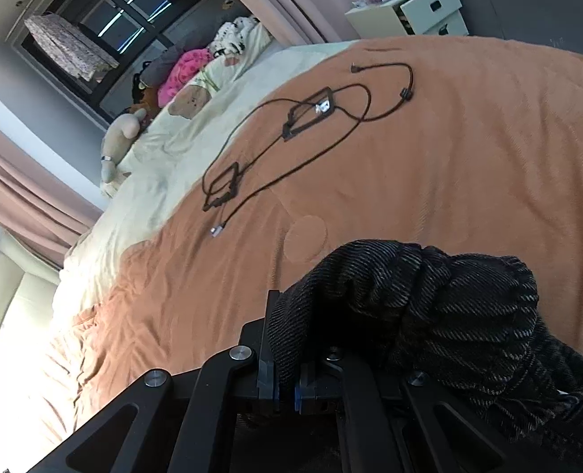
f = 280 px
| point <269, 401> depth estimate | 2.9 in |
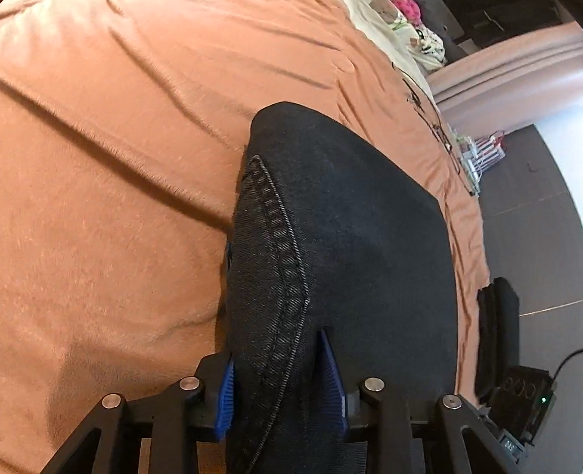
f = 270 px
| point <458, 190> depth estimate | 25.8 in |
